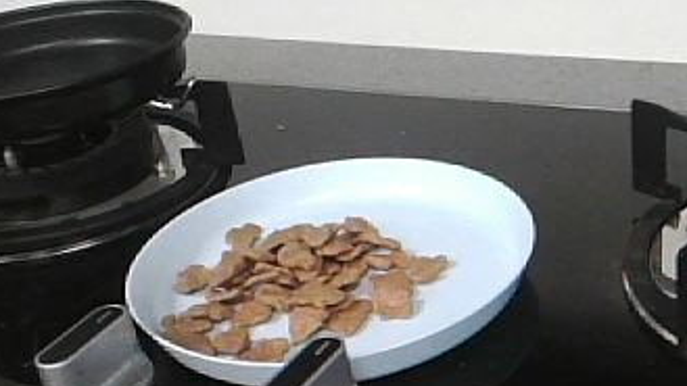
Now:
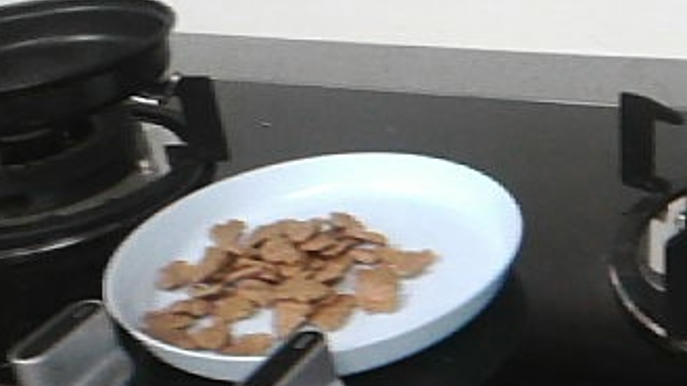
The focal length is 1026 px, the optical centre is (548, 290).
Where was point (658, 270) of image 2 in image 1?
[671, 277]
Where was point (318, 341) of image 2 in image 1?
[336, 347]
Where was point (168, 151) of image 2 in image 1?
[184, 154]
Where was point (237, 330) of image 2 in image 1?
[255, 335]
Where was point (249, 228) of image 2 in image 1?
[265, 233]
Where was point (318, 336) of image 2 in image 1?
[336, 343]
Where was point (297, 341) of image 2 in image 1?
[315, 347]
